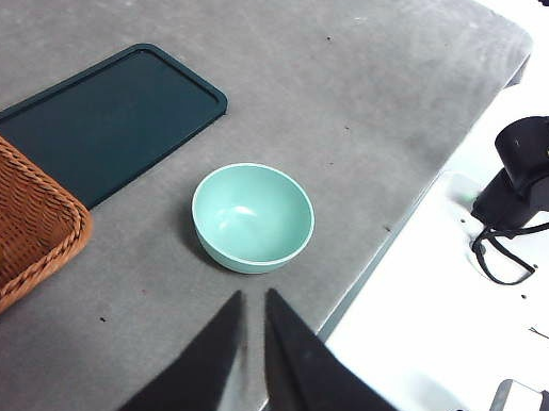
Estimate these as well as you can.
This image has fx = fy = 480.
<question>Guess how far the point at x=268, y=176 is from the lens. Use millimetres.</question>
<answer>505 mm</answer>
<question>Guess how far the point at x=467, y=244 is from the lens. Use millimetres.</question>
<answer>572 mm</answer>
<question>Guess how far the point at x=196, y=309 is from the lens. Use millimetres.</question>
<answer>454 mm</answer>
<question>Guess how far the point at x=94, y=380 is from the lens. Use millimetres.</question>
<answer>399 mm</answer>
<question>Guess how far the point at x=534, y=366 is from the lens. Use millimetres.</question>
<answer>497 mm</answer>
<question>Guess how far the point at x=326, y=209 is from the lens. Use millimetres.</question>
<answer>561 mm</answer>
